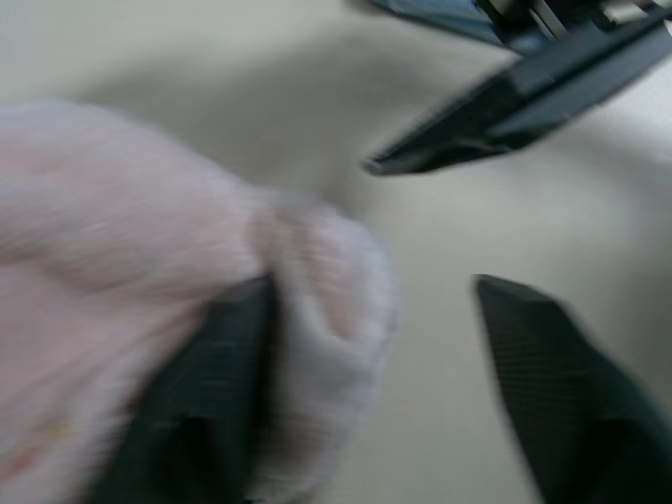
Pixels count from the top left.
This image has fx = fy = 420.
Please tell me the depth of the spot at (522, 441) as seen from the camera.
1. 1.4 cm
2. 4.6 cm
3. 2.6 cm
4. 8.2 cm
4. 8.2 cm

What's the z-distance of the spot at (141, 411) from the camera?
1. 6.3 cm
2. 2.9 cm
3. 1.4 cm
1. 6.3 cm

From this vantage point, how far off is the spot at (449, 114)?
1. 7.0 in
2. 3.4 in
2. 3.4 in

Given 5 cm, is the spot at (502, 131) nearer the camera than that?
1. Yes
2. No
2. No

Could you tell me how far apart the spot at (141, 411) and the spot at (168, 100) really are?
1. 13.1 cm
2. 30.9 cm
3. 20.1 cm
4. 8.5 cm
1. 13.1 cm

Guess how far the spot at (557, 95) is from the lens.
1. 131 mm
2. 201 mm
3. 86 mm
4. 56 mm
3. 86 mm

